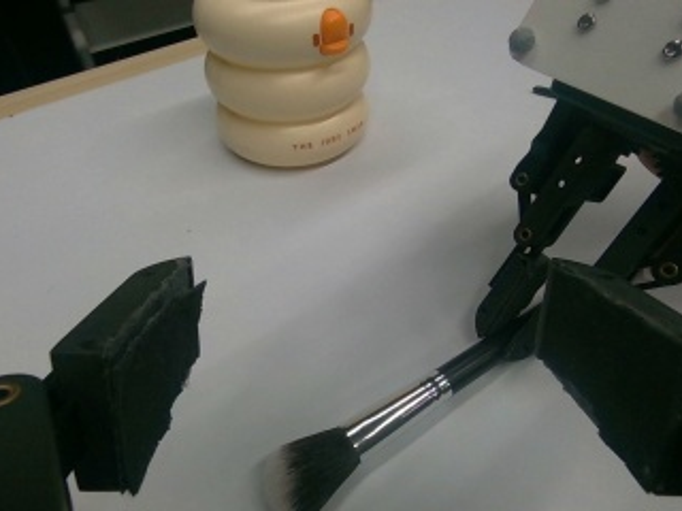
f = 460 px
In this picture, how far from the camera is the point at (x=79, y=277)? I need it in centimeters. 23.4 cm
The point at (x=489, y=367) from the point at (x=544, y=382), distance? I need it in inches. 1.0 in
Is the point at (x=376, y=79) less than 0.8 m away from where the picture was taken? Yes
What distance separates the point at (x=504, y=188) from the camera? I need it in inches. 11.2 in
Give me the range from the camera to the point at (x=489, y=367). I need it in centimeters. 19.4 cm
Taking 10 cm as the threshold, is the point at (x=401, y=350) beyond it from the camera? Yes
